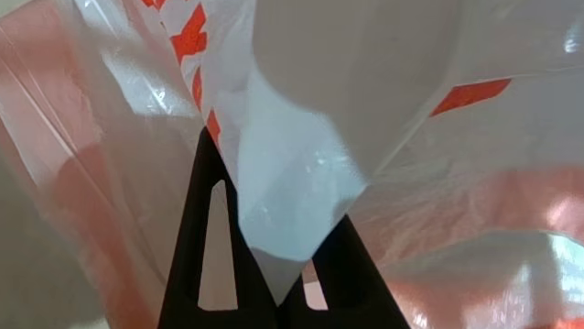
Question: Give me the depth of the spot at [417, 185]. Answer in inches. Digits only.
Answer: 8.4

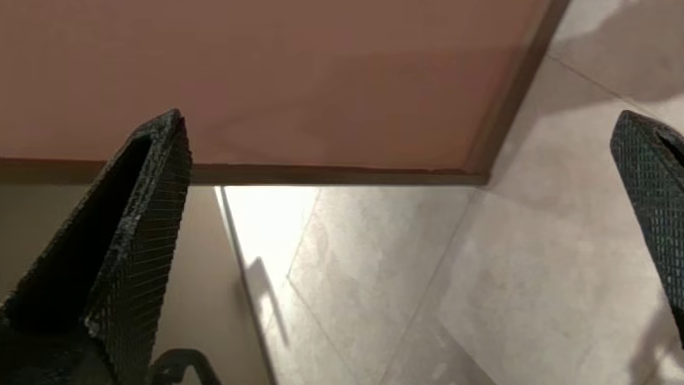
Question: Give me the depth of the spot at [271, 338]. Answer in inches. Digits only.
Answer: 50.9

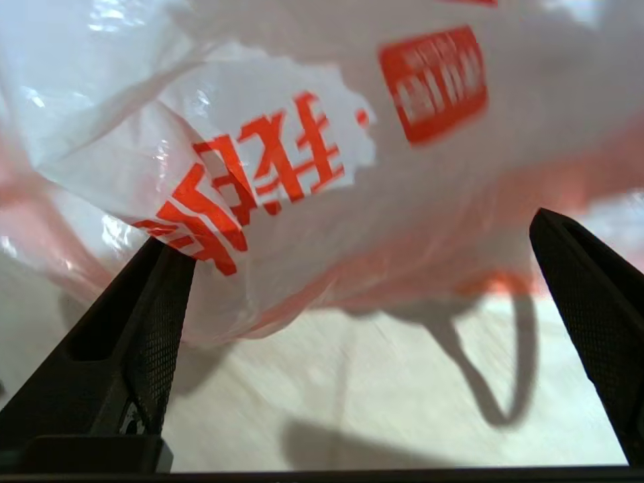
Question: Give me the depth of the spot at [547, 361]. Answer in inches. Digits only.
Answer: 8.9

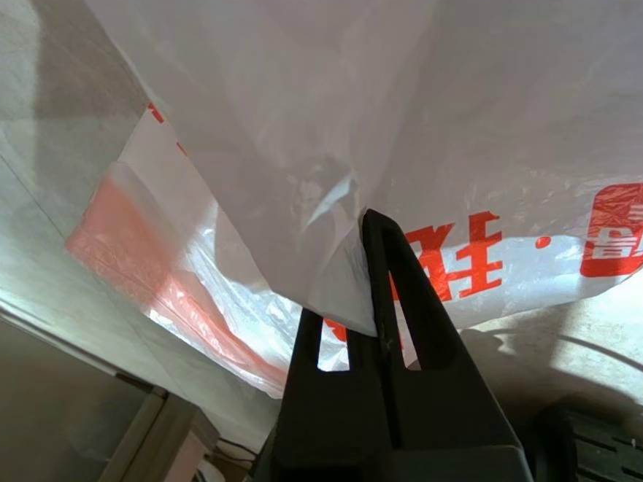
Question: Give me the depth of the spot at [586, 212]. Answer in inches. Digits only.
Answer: 7.5

